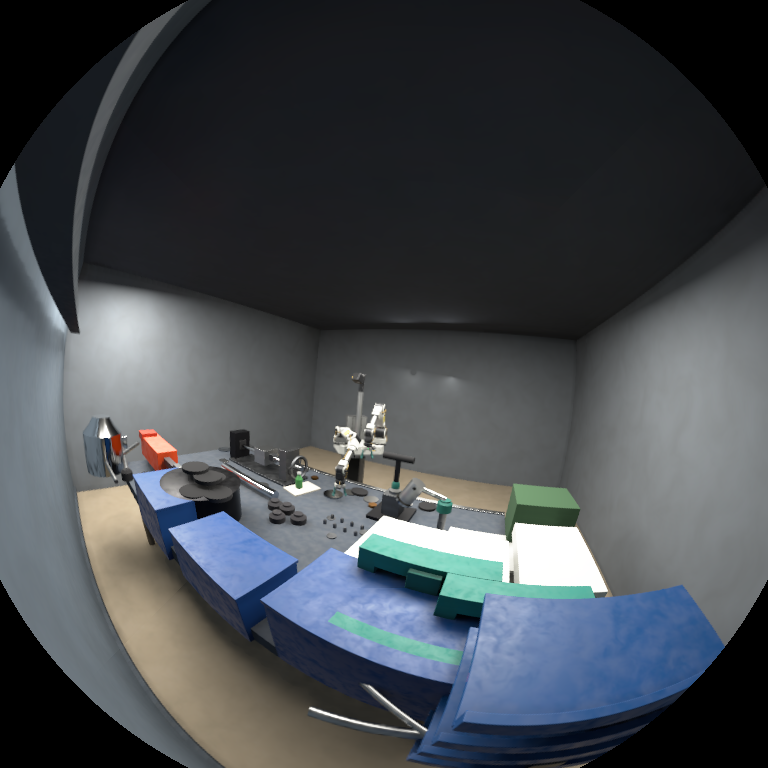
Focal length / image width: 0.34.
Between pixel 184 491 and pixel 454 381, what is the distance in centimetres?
428.2

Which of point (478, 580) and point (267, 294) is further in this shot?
point (267, 294)

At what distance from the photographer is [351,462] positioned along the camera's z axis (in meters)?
2.417

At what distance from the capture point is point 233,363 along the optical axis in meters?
3.725

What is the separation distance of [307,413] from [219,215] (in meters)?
4.735

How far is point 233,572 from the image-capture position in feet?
1.976

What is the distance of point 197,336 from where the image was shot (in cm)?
305.2

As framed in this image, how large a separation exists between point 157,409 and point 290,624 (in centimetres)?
351.5

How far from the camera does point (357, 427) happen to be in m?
2.363

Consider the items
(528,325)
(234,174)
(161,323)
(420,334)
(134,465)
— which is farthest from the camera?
(420,334)

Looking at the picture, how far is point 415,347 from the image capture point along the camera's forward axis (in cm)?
485.4

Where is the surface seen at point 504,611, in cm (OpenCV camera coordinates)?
(23.6, 44.5, 33.0)

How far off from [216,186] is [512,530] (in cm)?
263.8

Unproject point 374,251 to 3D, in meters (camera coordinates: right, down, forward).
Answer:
(-0.077, -1.078, 1.926)

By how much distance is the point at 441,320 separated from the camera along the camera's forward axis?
3.942m

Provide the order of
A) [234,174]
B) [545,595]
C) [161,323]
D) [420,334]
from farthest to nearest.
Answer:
[420,334]
[161,323]
[234,174]
[545,595]

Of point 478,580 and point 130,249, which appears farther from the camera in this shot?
point 130,249

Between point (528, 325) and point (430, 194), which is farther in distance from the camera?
point (528, 325)

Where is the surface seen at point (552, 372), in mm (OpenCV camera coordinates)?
(2906, -198, 3829)

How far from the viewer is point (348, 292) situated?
3.027 m

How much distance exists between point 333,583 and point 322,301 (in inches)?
135.62

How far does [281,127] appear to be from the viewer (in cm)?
66.0

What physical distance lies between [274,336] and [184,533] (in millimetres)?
4271
